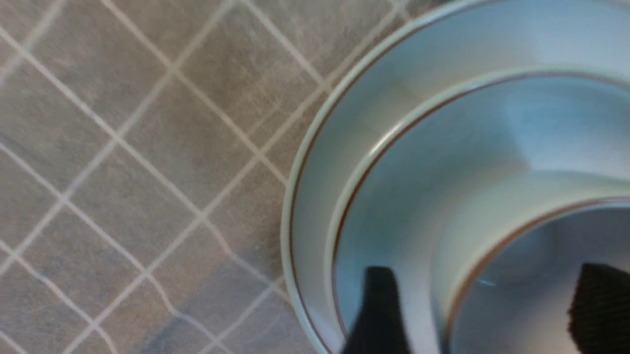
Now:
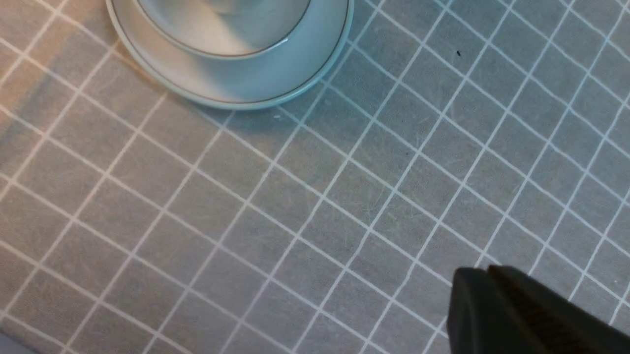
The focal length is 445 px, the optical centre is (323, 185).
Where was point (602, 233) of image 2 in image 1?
out of view
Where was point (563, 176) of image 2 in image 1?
out of view
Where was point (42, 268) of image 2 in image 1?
out of view
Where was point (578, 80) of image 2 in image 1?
out of view
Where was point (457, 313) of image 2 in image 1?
on the gripper
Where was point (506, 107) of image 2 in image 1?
out of view
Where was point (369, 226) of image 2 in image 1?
out of view
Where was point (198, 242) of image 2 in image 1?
out of view
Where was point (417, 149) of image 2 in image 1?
out of view
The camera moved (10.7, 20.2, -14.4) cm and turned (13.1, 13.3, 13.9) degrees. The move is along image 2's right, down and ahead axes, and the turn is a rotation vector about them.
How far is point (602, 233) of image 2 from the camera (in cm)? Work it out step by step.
In image 1: out of view, so can't triangulate
Depth by eye ≈ 41.7 cm
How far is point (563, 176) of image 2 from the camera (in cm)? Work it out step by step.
In image 1: out of view, so can't triangulate
Depth by eye ≈ 41.0 cm
